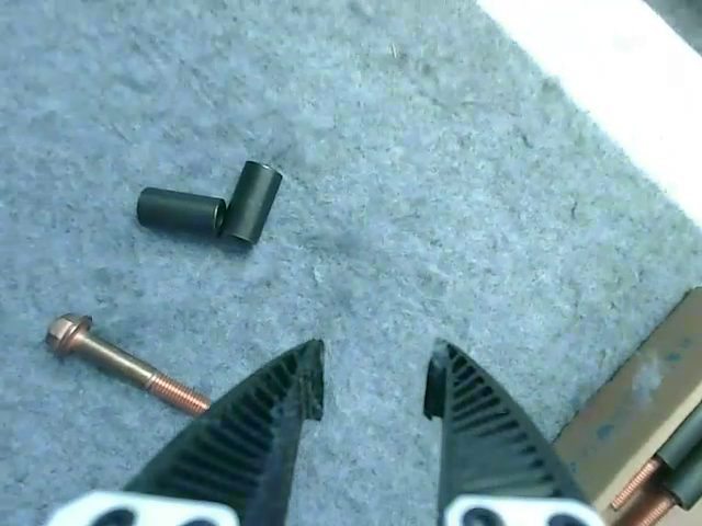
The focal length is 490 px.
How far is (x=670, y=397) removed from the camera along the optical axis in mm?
199

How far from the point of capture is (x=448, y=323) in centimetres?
23.6

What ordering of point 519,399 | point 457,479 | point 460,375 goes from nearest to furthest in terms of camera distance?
point 457,479 < point 460,375 < point 519,399

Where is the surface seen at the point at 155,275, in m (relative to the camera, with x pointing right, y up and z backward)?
(-0.095, -0.006, -0.225)

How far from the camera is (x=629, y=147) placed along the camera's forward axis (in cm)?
25.1

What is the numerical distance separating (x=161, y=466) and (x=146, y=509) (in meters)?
0.01

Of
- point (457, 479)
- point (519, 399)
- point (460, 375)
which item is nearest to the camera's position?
point (457, 479)

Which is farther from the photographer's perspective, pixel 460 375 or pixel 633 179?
pixel 633 179

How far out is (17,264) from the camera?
22.0 cm

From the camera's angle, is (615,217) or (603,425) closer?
(603,425)

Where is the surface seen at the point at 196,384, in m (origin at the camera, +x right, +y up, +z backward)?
(-0.075, -0.055, -0.224)

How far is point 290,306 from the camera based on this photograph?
0.23 metres

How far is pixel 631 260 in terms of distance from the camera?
24.7cm

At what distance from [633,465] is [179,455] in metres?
0.17

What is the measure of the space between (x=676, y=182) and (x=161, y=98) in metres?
0.26

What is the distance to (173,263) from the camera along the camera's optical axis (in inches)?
8.91

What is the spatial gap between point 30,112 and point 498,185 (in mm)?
220

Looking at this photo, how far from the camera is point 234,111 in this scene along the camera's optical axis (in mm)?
233

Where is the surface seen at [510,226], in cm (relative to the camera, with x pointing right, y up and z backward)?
(7.2, 1.8, -24.2)

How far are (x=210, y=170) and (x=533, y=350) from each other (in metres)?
0.18

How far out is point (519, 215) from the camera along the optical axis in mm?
243

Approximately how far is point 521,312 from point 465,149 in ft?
0.28
